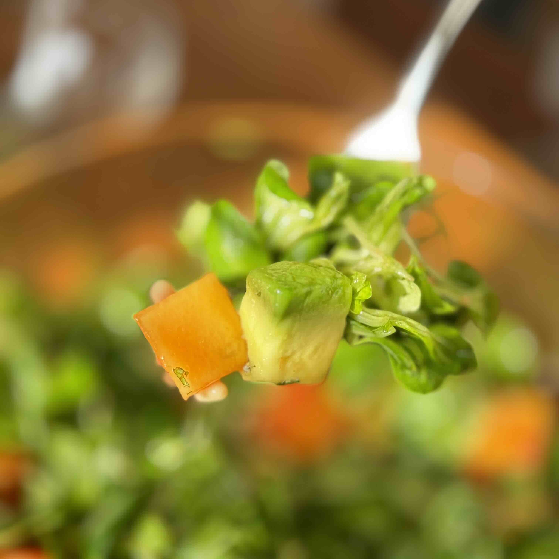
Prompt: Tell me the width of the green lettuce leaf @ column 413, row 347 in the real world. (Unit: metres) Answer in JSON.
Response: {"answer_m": 0.011}

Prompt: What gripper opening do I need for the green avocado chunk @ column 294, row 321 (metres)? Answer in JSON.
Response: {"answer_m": 0.018}

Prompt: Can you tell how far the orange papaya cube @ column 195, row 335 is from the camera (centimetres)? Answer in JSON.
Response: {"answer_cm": 14.9}

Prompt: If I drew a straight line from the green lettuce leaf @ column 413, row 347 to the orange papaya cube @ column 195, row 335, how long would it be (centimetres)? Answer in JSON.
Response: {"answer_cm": 3.9}

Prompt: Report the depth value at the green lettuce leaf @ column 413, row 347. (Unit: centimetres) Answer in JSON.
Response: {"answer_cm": 15.8}

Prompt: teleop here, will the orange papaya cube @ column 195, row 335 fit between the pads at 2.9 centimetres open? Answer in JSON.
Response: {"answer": true}

